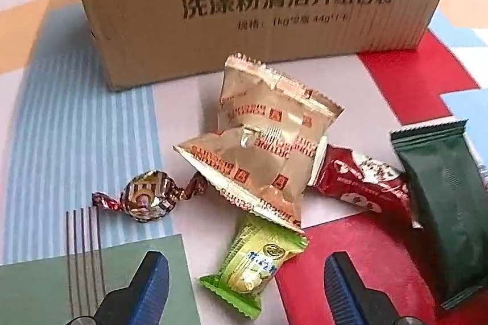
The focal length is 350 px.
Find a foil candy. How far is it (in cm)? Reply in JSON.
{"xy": [145, 195], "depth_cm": 15.7}
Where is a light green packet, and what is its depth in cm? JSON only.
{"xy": [253, 267], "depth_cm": 14.2}
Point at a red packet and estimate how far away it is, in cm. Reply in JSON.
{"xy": [362, 182], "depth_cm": 16.0}
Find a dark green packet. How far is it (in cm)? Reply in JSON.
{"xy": [450, 216], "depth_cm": 14.6}
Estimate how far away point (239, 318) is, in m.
0.143
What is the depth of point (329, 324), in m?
0.142
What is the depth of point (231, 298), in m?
0.138
